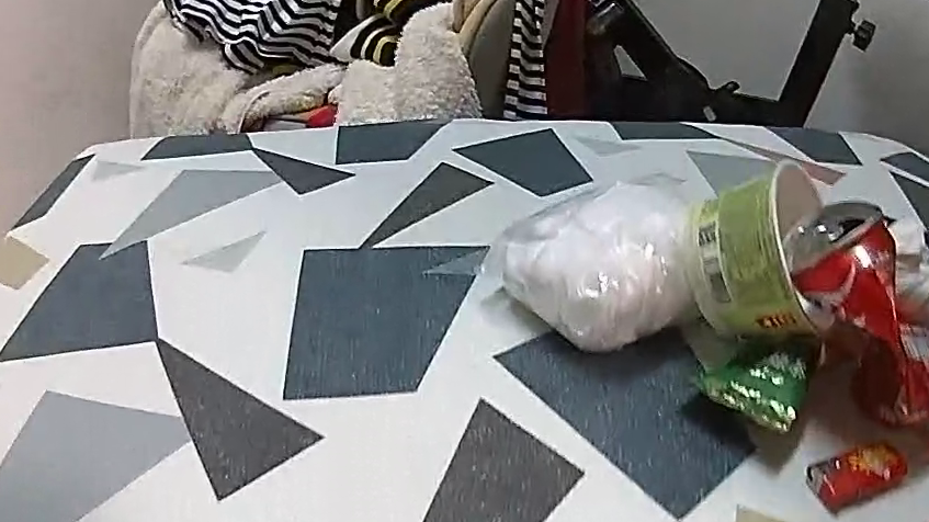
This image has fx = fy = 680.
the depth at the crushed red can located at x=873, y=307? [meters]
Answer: I'd say 0.243 meters.
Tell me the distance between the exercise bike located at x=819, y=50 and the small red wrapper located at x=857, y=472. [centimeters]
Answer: Just about 98.3 centimeters.
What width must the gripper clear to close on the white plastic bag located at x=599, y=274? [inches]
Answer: It measures about 3.4 inches.
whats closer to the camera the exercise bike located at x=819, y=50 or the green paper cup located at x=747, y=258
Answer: The closer one is the green paper cup.
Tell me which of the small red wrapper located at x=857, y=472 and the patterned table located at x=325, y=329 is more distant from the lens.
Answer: the patterned table
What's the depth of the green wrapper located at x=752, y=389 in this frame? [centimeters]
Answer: It's 28.7 centimeters away.
